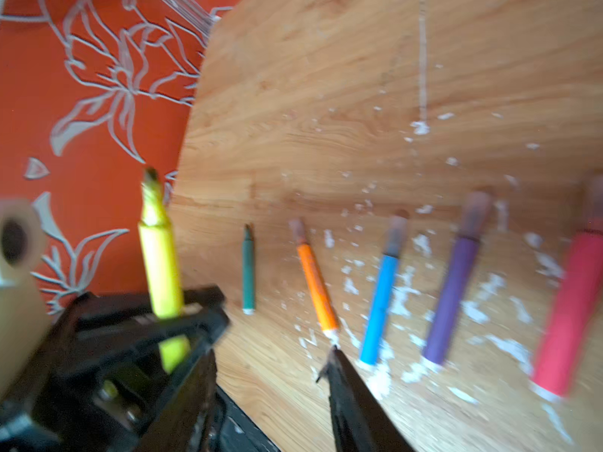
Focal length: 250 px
the spot at pixel column 496, row 188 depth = 22 centimetres
camera range to the spot at pixel column 304, row 393 = 29 centimetres
the spot at pixel column 496, row 188 to the spot at pixel column 113, row 367 straight line = 28 centimetres
deeper of the spot at pixel column 376, row 141 and the spot at pixel column 194, row 248 = The spot at pixel column 194, row 248
the spot at pixel column 304, row 393–the spot at pixel column 53, row 363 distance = 24 centimetres
distance from camera to the spot at pixel column 113, row 367 = 12 centimetres
estimated depth of the spot at pixel column 53, row 363 = 11 centimetres
spatial distance the spot at pixel column 194, row 248 to the spot at pixel column 65, row 367 = 40 centimetres
